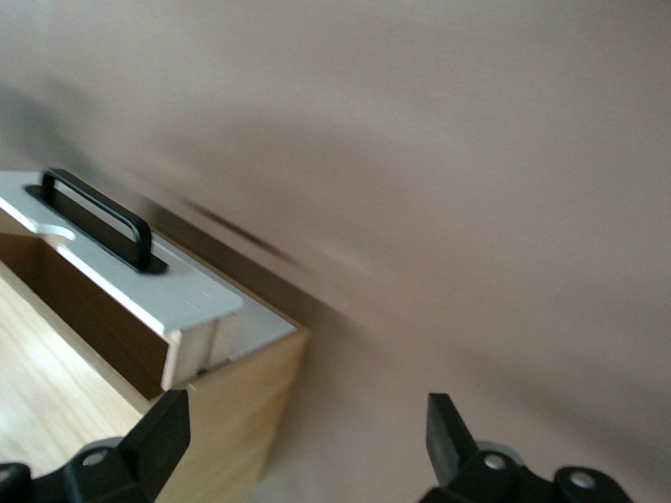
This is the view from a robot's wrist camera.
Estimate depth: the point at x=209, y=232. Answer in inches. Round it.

20

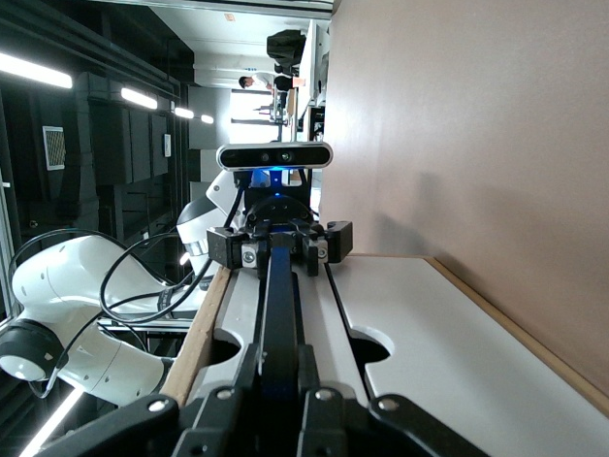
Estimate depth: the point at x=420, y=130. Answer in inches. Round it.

17

